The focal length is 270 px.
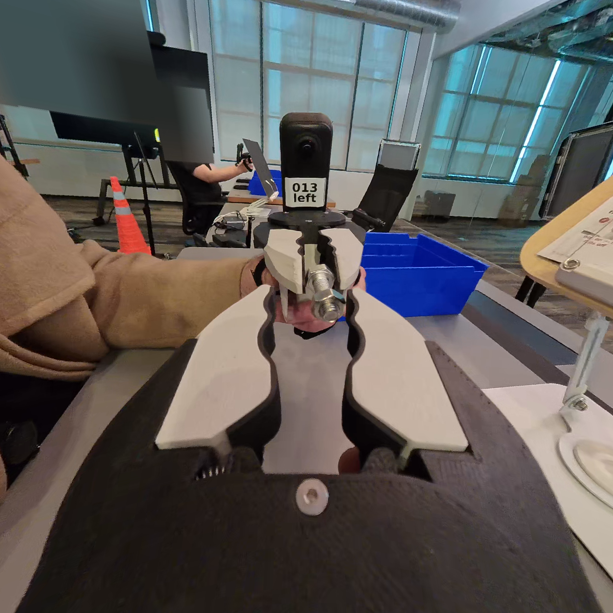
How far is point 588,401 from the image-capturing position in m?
0.329

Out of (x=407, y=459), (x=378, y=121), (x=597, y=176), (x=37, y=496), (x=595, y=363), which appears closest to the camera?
(x=407, y=459)

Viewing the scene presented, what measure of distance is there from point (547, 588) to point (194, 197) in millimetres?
2426

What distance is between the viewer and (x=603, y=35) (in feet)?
11.630

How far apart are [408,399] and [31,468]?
31.7 centimetres

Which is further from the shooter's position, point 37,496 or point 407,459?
point 37,496

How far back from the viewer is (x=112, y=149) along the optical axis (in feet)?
12.998

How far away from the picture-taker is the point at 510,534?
1.90 inches

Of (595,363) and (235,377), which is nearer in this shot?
(235,377)

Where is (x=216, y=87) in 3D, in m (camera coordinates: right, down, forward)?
(-1.344, -3.312, 4.146)

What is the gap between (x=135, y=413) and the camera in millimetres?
70

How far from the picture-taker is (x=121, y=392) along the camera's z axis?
0.304 m

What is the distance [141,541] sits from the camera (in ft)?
0.148

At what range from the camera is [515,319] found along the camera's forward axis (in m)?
0.513

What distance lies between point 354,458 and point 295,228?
0.705ft

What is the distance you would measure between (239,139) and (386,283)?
5049mm

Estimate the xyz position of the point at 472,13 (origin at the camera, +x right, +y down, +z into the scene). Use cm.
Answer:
(210.8, -369.7, 338.1)

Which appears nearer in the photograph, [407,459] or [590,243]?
[407,459]

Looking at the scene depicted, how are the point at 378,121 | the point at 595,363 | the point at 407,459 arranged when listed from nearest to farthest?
the point at 407,459 < the point at 595,363 < the point at 378,121

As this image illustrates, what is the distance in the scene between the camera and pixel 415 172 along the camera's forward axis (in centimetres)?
116.3

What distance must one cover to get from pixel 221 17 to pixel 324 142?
537.4cm

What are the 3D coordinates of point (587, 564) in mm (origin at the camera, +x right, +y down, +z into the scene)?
(206, 189, 194)

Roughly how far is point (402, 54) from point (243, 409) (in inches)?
237.93
